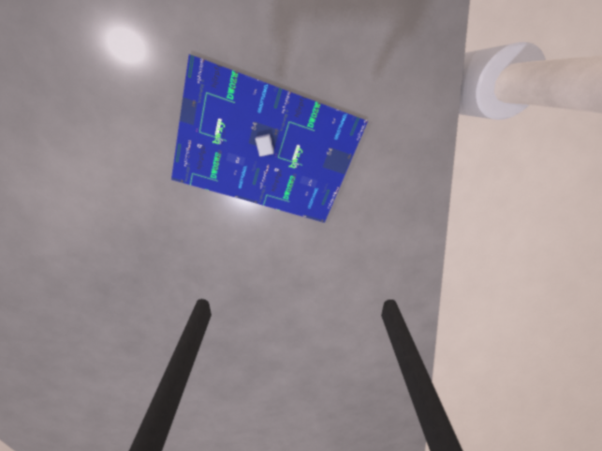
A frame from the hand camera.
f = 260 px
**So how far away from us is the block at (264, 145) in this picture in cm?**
34.9 cm

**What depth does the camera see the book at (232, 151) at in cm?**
36.6 cm

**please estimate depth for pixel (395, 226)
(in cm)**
45.6 cm

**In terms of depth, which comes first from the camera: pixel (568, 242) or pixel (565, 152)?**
pixel (565, 152)

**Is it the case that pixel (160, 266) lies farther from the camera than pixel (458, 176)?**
no

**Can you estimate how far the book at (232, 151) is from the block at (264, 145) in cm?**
5.0 cm

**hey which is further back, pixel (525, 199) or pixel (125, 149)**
pixel (525, 199)

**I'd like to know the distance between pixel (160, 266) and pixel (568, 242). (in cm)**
196.3 cm

